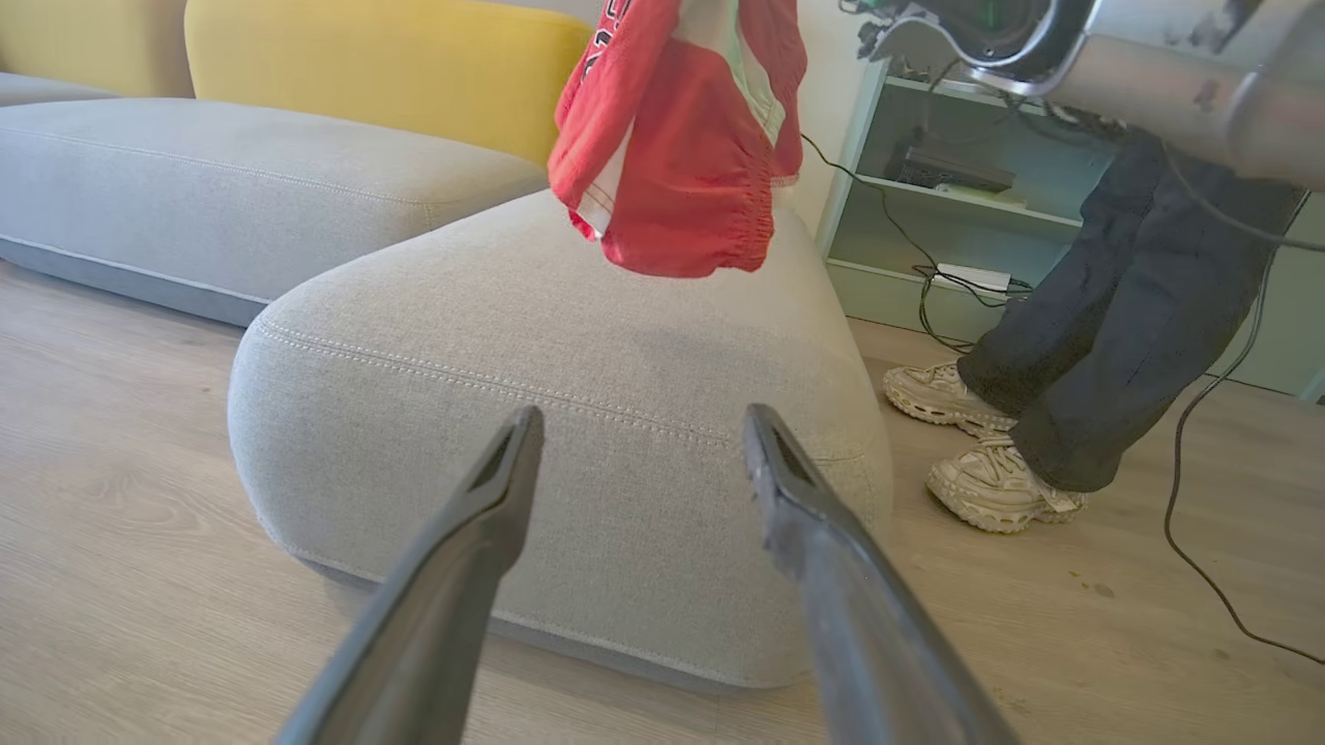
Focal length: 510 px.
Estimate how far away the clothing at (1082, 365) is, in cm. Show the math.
Real span ≈ 41.9 cm
Edges: (1018, 449), (1203, 210)
Span in the image = √((1203 − 1018)² + (449 − 210)²) = 302 px
Depth = focal length × real span / span in the image = 510 × 41.9 / 302 = 70.8 cm
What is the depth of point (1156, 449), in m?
1.20
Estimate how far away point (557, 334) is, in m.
0.41
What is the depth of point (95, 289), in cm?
104.1
